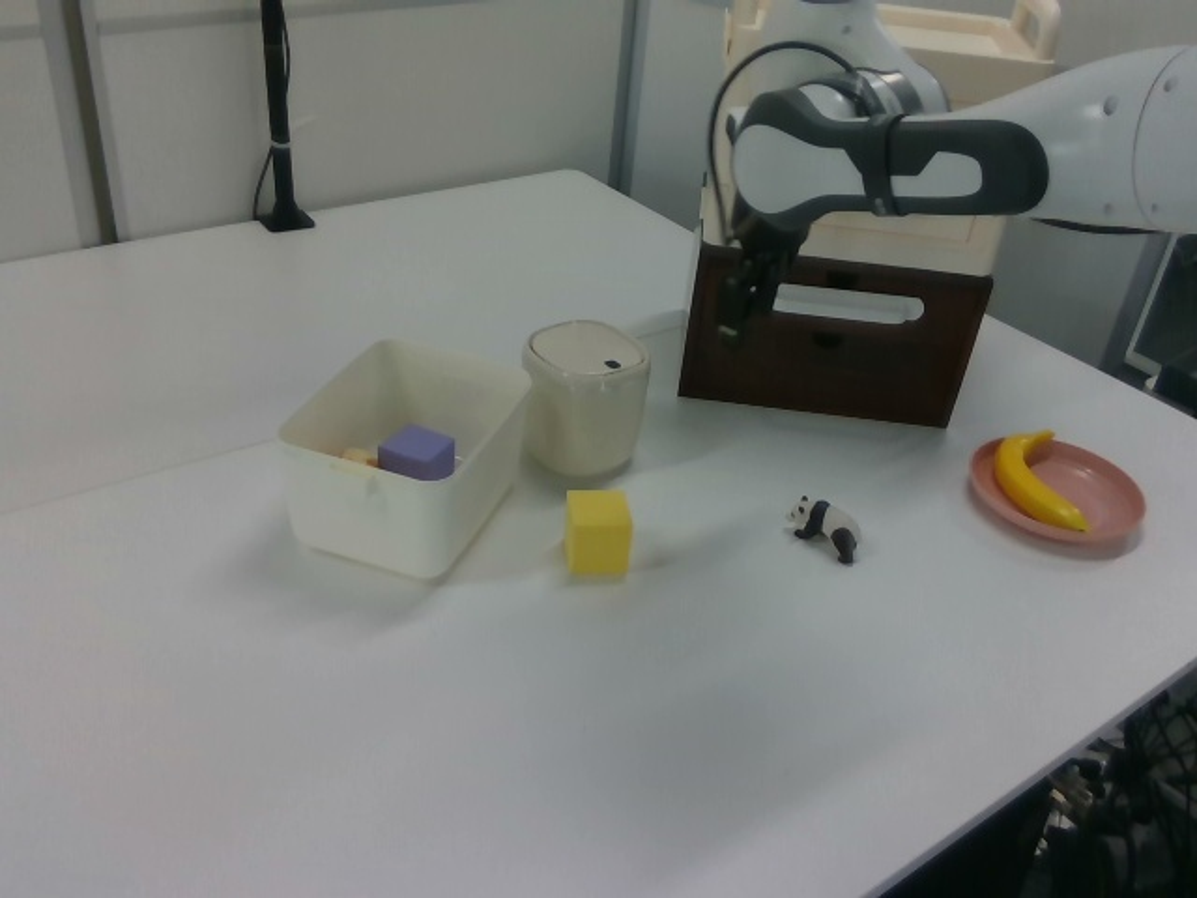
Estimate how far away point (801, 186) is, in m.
0.82
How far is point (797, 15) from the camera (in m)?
0.87
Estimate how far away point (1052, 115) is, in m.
0.69
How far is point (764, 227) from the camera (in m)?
1.01
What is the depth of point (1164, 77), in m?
0.65
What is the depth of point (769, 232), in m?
1.02
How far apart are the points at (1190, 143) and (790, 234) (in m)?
0.42
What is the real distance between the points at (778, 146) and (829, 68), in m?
0.12
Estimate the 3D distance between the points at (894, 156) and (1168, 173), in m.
0.17
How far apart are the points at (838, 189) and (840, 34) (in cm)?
15.2
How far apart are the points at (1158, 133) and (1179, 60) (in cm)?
4.7
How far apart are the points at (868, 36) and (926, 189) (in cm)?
18.6
